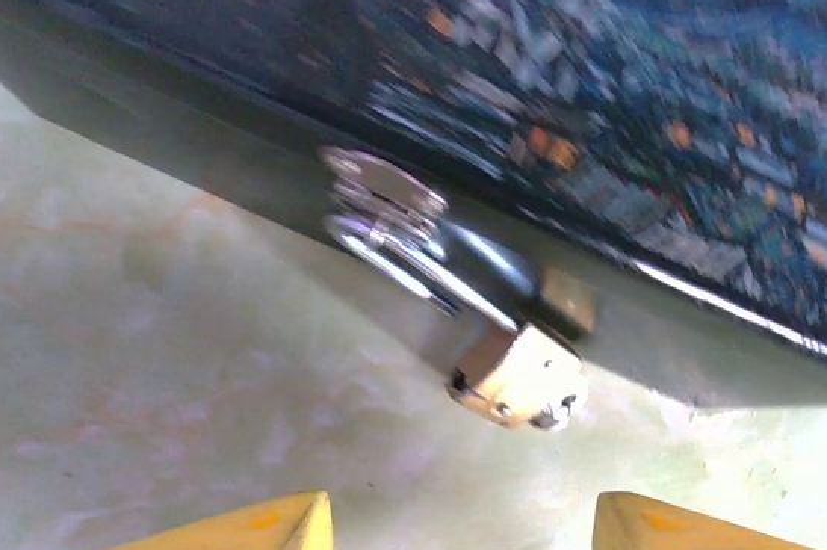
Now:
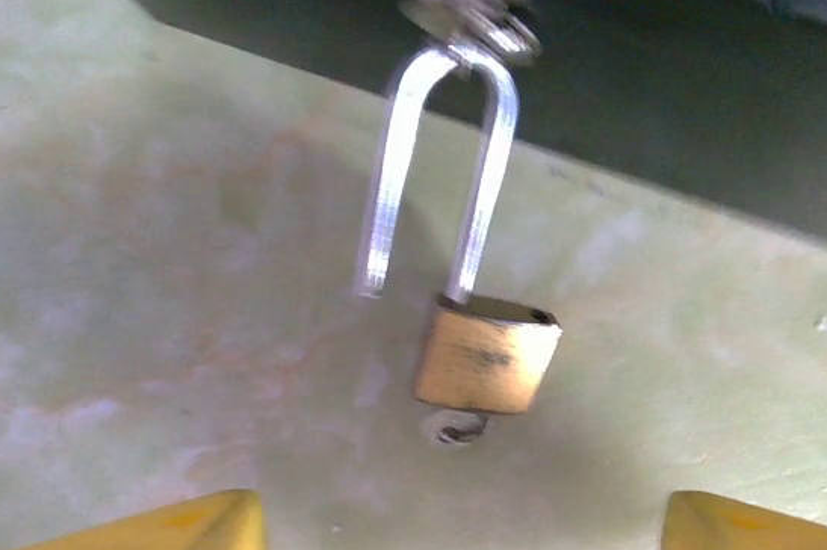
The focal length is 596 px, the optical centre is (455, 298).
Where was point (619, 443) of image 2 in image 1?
[500, 492]
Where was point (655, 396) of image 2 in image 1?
[530, 450]
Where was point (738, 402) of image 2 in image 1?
[595, 454]
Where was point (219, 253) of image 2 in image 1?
[120, 310]
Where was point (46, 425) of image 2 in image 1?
out of view
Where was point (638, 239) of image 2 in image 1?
hidden
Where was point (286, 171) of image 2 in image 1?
[196, 234]
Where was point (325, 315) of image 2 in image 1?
[232, 375]
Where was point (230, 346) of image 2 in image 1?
[127, 406]
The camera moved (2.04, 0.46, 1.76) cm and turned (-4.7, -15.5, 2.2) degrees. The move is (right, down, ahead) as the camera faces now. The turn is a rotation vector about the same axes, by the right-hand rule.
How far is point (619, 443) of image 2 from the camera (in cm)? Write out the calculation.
Match in image 1: (500, 492)
Lens distortion: small
Corrected for the turn = (500, 492) rotated by (4.7, 15.5, -2.2) degrees = (674, 444)
Shift in x = 674 - 619 = 55 px
Pixels from centre = 674 - 455 = 219 px
Depth = (focal length · move right - pixels from centre · move ahead) / shift = (596 · 2.04 - 219 · 1.76) / 55 = (1215.84 - 385.44) / 55 = 830.4 / 55 = 15.1 cm
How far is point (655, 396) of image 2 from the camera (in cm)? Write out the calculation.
Match in image 1: (530, 450)
Lens distortion: small
Corrected for the turn = (530, 450) rotated by (4.7, 15.5, -2.2) degrees = (706, 402)
Shift in x = 706 - 655 = 51 px
Pixels from centre = 706 - 455 = 251 px
Depth = (focal length · move right - pixels from centre · move ahead) / shift = (596 · 2.04 - 251 · 1.76) / 51 = (1215.84 - 441.76) / 51 = 774.08 / 51 = 15.2 cm
